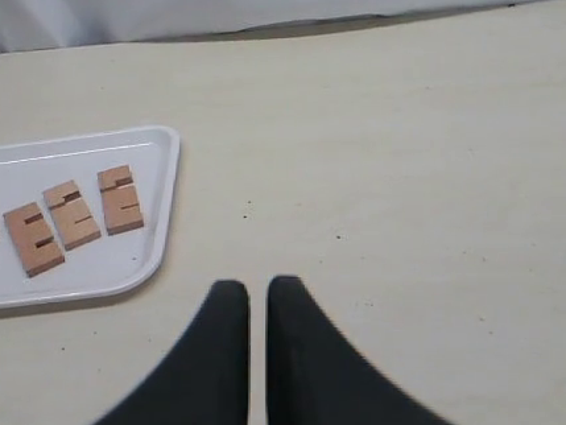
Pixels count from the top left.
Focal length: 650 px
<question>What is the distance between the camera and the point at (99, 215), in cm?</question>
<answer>46.2 cm.</answer>
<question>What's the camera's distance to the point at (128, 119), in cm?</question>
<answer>57.3 cm.</answer>
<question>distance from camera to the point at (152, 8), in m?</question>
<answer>0.685 m.</answer>
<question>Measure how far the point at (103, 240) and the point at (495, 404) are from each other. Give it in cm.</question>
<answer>26.0 cm.</answer>
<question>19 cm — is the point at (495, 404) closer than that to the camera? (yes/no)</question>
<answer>No.</answer>
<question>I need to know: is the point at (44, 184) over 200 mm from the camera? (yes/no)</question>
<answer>Yes.</answer>
